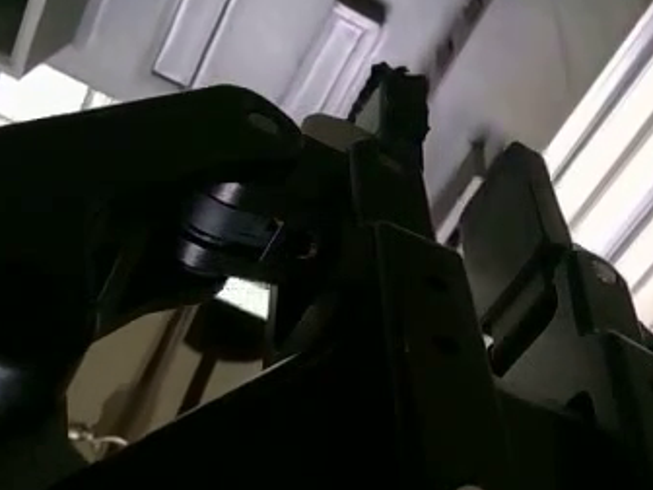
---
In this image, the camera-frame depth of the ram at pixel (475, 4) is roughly 23.8 centimetres.
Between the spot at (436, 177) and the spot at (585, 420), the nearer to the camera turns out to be the spot at (585, 420).
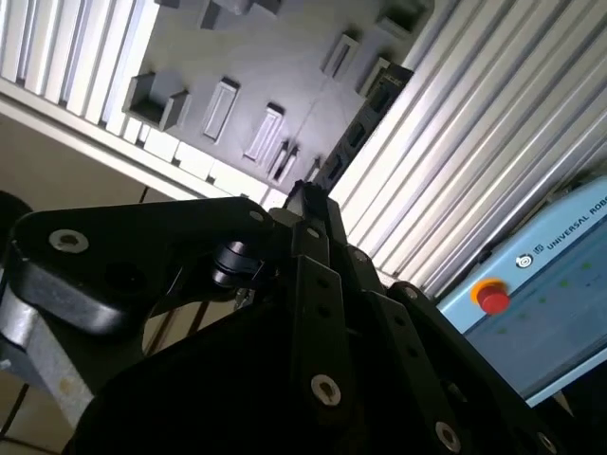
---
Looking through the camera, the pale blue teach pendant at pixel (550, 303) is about 41.2 centimetres away.
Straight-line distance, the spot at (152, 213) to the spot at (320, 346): 5.0 centimetres.
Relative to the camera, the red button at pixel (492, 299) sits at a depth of 38.0 centimetres.
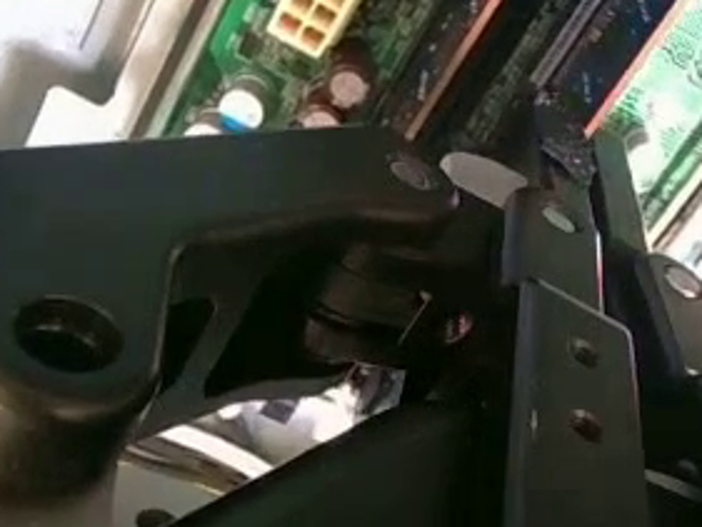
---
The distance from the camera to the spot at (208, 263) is 9.2 centimetres.
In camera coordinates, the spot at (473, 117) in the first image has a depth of 25.9 centimetres.
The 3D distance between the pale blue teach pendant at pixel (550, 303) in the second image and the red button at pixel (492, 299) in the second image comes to 8.8 centimetres.
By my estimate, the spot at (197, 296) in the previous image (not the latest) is 10.2 centimetres from the camera.
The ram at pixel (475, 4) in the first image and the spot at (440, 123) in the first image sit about 4.3 centimetres from each other.
